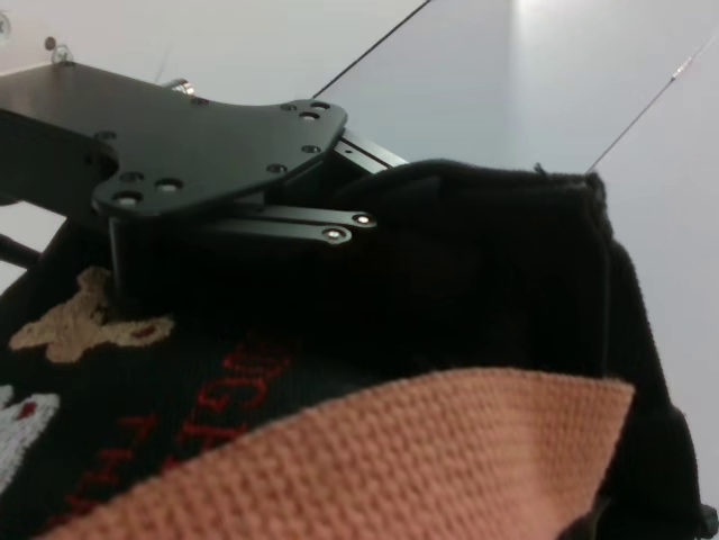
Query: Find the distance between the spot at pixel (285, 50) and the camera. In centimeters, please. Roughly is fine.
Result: I'd estimate 92 cm.
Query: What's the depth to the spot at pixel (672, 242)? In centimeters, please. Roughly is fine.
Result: Around 69 cm.
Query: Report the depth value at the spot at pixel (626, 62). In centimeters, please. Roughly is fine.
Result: 87 cm.
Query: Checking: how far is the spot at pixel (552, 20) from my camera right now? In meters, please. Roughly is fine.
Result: 0.96 m, roughly.
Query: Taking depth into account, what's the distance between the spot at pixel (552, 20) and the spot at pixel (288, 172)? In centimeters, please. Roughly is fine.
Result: Estimated: 92 cm.
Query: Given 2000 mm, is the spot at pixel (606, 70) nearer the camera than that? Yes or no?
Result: Yes.
